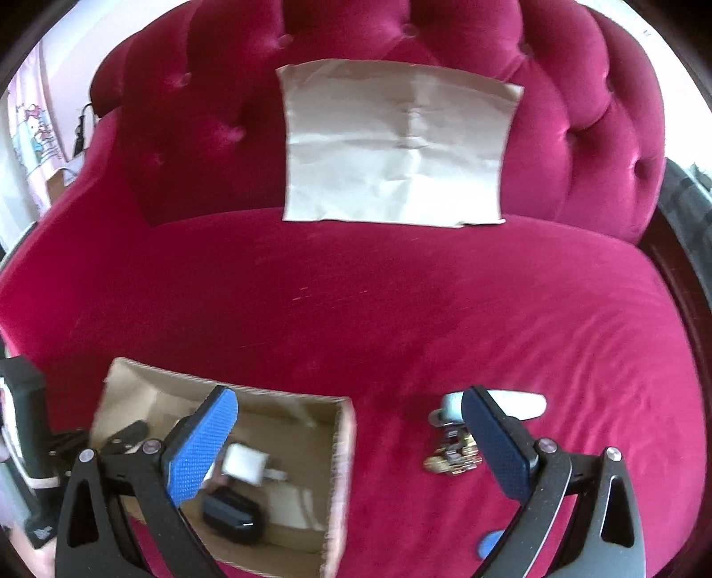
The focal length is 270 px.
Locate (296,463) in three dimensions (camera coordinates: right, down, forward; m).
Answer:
(-0.041, 0.117, 0.175)

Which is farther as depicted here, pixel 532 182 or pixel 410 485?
pixel 532 182

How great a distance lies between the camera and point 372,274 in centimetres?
27.5

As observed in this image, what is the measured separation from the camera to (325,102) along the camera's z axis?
0.26 meters

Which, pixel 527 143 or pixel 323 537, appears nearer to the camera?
pixel 323 537

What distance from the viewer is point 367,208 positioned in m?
0.33

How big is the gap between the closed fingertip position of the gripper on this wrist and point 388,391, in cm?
8.6

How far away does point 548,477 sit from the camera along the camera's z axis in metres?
0.05

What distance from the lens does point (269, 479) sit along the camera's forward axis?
0.17m

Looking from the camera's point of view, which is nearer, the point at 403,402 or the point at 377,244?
the point at 403,402

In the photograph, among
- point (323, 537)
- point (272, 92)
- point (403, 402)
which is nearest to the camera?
point (323, 537)

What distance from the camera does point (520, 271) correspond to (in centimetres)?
25.9

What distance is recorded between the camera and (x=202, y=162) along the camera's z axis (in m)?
0.33

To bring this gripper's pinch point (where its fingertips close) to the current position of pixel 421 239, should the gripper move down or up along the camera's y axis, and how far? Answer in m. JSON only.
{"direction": "up", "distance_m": 0.113}

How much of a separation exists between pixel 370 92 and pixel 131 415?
0.43 m

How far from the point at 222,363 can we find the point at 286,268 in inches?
4.82

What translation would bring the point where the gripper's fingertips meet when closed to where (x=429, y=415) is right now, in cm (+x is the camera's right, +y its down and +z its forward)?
(5.8, 4.7, 6.1)

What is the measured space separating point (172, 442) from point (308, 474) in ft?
0.43

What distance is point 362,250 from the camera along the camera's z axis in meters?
0.30

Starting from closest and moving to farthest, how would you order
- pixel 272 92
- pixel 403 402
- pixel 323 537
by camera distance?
pixel 323 537 → pixel 403 402 → pixel 272 92

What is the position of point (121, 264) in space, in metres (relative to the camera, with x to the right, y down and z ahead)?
(-0.409, -0.075, 0.351)

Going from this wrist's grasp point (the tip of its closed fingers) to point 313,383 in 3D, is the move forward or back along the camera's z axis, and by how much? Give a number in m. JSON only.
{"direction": "forward", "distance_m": 0.084}

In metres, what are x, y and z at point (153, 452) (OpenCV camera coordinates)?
(-0.063, 0.046, 0.059)

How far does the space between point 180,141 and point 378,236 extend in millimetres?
348

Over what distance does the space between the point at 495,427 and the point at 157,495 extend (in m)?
0.11

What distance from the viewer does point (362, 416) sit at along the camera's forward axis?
0.20 metres

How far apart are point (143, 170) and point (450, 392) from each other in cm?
55.7
